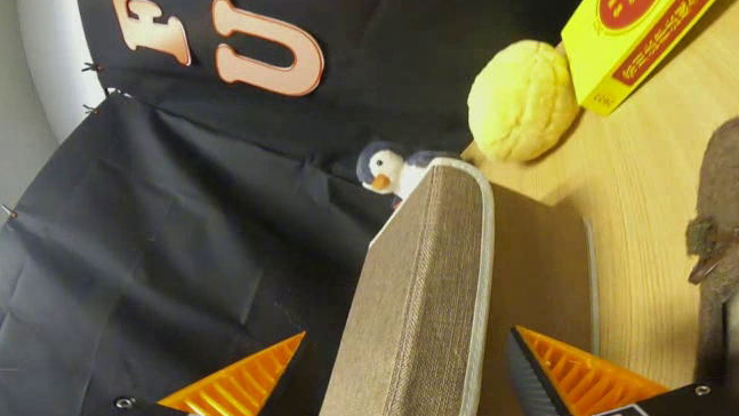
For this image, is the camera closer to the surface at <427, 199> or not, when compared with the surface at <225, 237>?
yes
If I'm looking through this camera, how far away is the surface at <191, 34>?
approximately 0.797 m
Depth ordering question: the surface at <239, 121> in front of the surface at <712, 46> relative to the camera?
no
